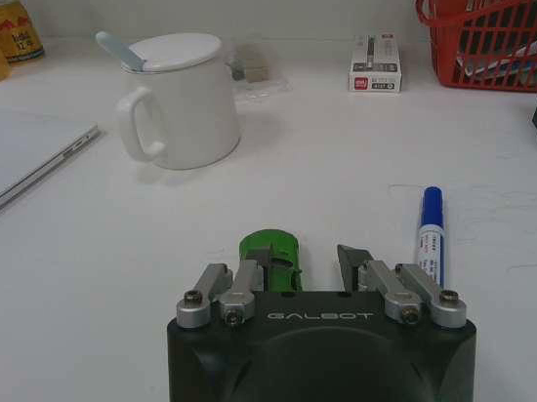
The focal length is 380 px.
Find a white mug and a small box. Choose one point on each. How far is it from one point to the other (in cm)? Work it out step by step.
White mug: pixel (183, 87), depth ≈ 29.8 cm
Small box: pixel (376, 67), depth ≈ 43.8 cm
Difference in the image plane ≈ 19.1 cm
Depth difference = 43.8 - 29.8 = 14.0 cm
Distance = √(difference in the image plane² + depth difference²) = √(19.1² + 14.0²) = 23.7 cm
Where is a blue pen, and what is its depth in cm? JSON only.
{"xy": [431, 251], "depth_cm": 22.9}
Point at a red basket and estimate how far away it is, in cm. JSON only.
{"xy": [500, 6], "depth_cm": 34.5}
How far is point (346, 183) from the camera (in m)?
0.308
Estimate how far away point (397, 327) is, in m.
0.120
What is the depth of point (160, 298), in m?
0.232
